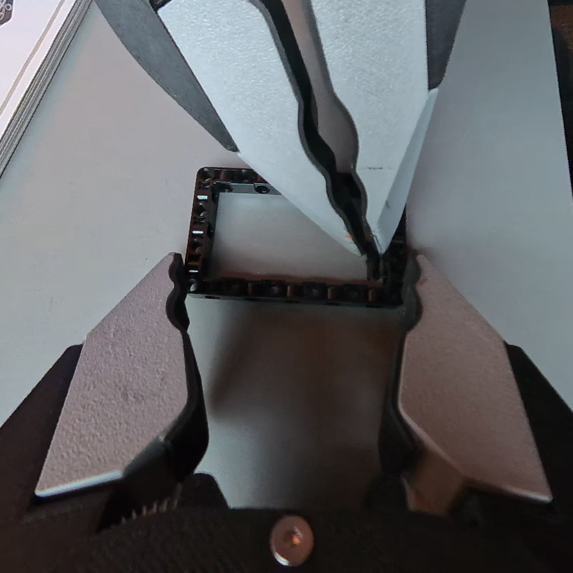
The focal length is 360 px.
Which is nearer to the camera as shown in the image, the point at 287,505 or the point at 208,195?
the point at 287,505

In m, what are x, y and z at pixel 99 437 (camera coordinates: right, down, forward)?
(-0.035, 0.028, 0.068)

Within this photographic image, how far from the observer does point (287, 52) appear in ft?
0.31

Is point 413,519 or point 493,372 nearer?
point 413,519

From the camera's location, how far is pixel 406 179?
4.57 inches

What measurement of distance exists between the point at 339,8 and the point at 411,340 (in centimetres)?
8.0

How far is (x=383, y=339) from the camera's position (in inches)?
5.61

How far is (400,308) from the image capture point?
0.14 m

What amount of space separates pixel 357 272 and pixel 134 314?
0.09 m

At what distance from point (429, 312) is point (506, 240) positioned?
0.08 m

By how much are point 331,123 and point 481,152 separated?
6.8 cm

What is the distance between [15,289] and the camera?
0.16m

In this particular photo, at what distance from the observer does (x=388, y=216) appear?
0.13m

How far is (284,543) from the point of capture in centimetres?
5.2

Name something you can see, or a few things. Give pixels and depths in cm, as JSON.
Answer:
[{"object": "pale counter", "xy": [75, 230], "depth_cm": 16.4}]

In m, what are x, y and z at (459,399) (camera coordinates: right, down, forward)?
(0.036, 0.023, 0.073)

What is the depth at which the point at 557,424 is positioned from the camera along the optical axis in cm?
6.8
